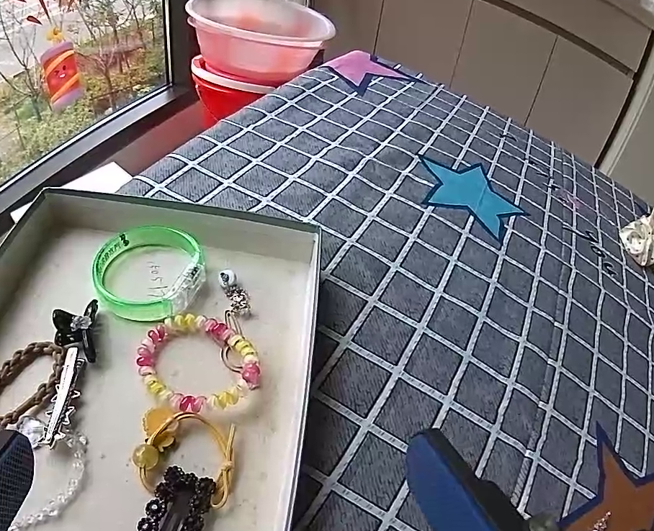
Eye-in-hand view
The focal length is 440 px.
the point at (366,47) camera range	145.7 cm
distance camera to the point at (142,167)	120.1 cm
the point at (294,524) camera range	19.9 cm
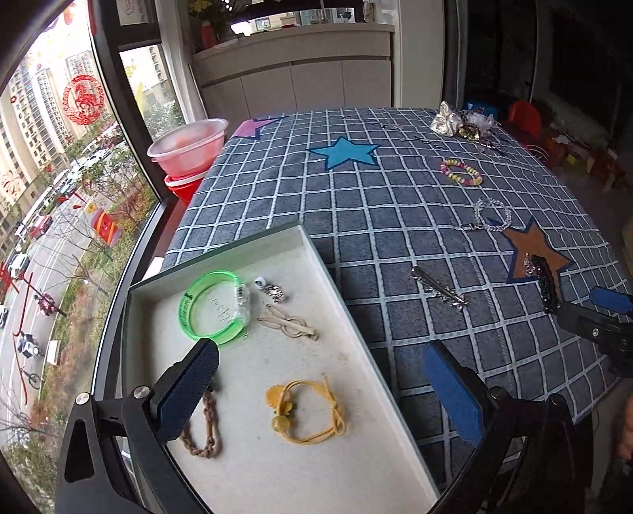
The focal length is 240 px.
the point at (141,262) camera range	83.4 cm
distance camera to the point at (375,143)	40.3 cm
the point at (415,268) camera range	22.9 cm
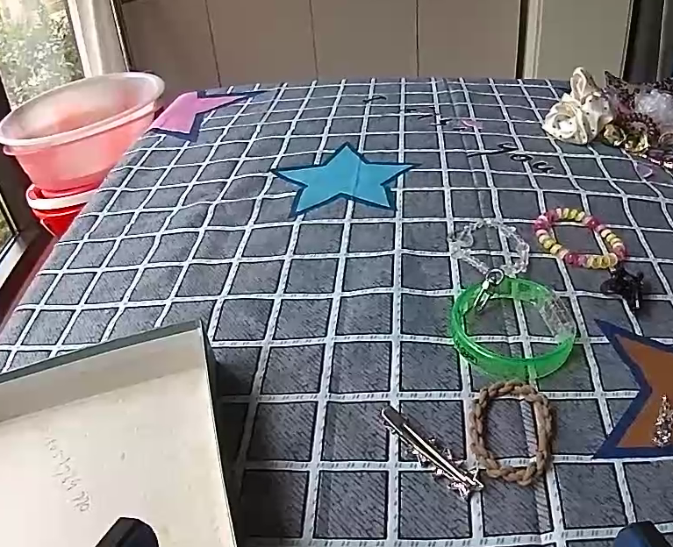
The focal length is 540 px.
the point at (256,60) camera range	149.6 cm
distance camera to the point at (485,451)	24.8 cm
the point at (496,46) camera range	142.6 cm
